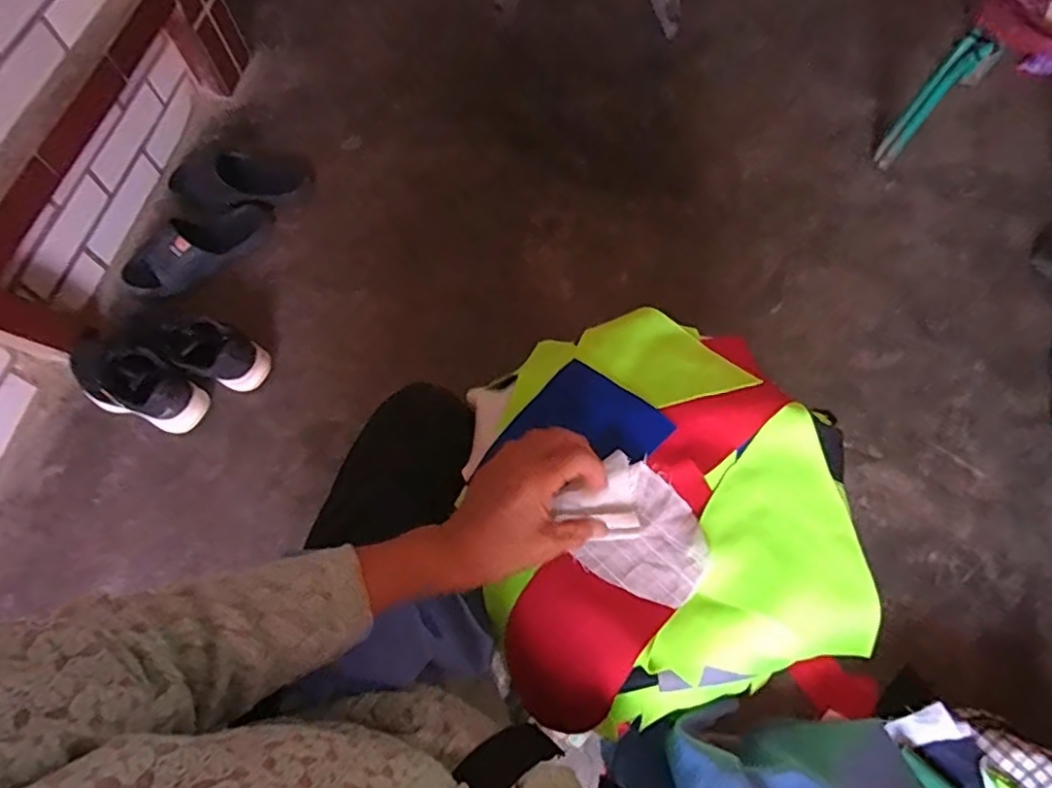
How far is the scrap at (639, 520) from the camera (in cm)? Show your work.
Opposite edges: (568, 489), (683, 603)
Actual size across the view ≈ 12.4 cm
Size in the image = √((683 − 568)² + (603 − 489)²) = 162 px
Focal length ≈ 620 px
Distance from the camera = focal length × actual size ÷ size in the image = 620 × 12.4 ÷ 162 = 47.5 cm
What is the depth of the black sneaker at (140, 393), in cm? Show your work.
Opposite edges: (69, 360), (209, 411)
Actual size across the view ≈ 24.0 cm
Size in the image = √((209 − 69)² + (411 − 360)²) = 149 px
Distance from the camera = focal length × actual size ÷ size in the image = 620 × 24.0 ÷ 149 = 99.9 cm
